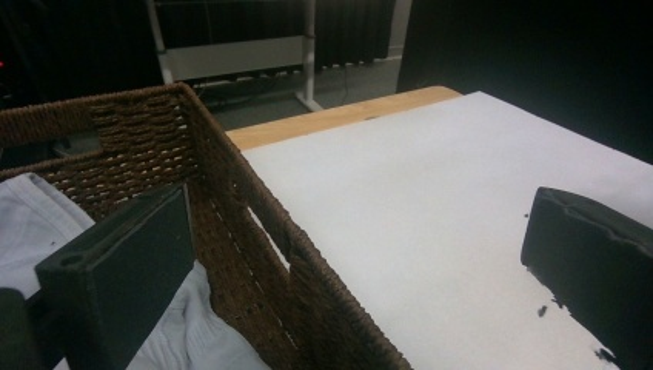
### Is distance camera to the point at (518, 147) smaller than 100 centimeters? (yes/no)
Yes.

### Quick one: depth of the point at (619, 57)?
59.1 centimeters.

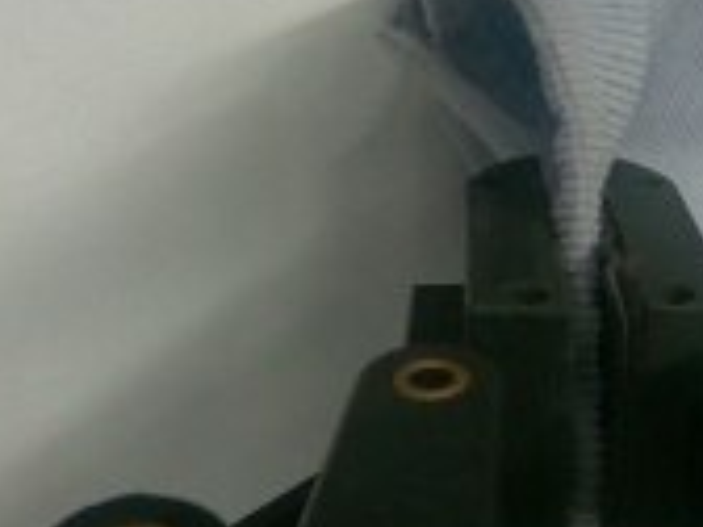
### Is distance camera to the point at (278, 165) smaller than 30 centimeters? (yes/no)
Yes.

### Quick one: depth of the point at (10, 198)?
16.2 centimeters.

